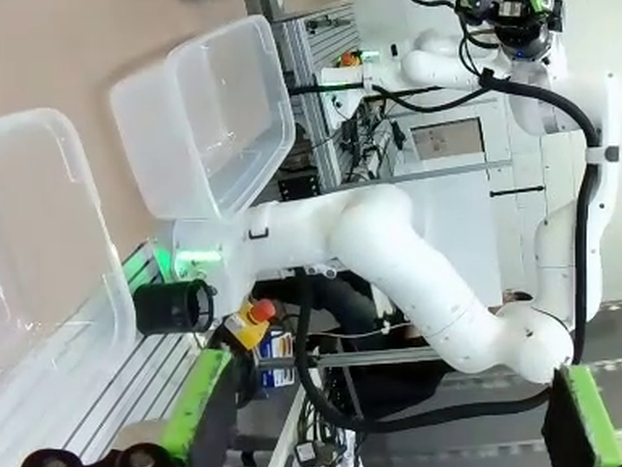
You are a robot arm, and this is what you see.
(1) Can you tell if the spot at 5,139 is closer to the camera than the spot at 209,273? Write 1 for yes and 0 for no.
Solution: 1
(2) Which is more close to camera, the spot at 33,399 or the spot at 420,143?
Solution: the spot at 33,399
(3) Looking at this photo, what's the depth of the spot at 267,4?
Solution: 1544 mm
(4) Which of the spot at 420,152 and the spot at 15,214 is at the greater distance from the camera?
Solution: the spot at 420,152
